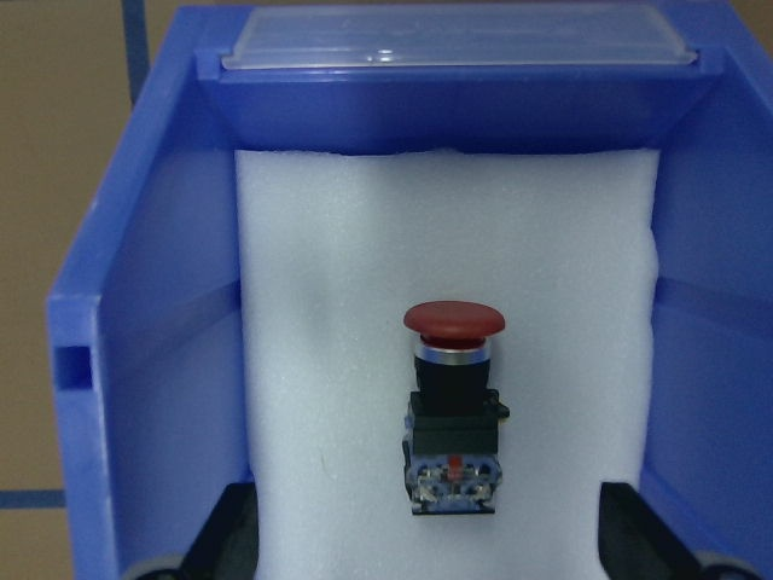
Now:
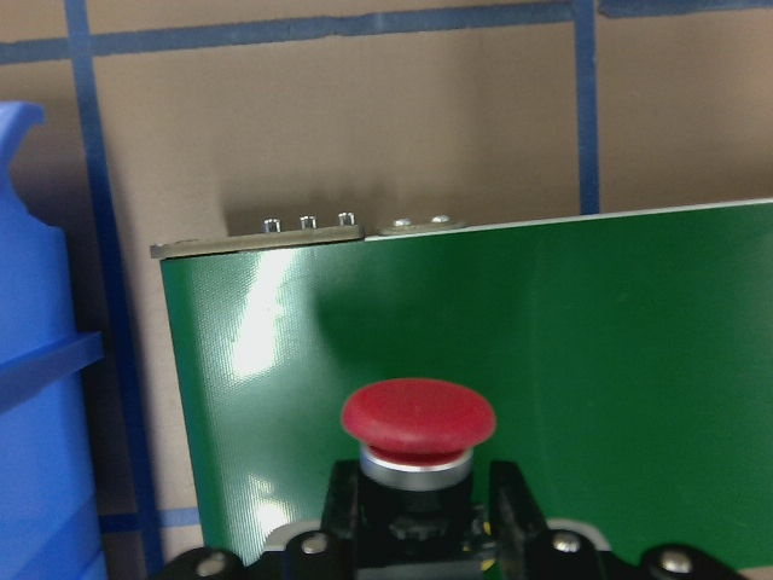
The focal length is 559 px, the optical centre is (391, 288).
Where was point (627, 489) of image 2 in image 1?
out of view
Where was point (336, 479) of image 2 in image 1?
on the gripper
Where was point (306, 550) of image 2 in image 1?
on the gripper
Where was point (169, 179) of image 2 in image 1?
out of view
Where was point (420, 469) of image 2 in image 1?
moved
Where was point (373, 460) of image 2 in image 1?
moved
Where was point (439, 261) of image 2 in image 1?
out of view
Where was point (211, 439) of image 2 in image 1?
out of view
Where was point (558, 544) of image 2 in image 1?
on the gripper
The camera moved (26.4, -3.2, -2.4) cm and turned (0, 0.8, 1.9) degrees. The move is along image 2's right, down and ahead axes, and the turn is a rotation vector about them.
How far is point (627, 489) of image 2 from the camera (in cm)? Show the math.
Same point in image 1: out of view, so can't triangulate
Depth by eye ≈ 22.0 cm
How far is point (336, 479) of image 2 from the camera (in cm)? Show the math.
Same point in image 1: it moves with the camera, so can't triangulate
Depth by eye ≈ 14.5 cm
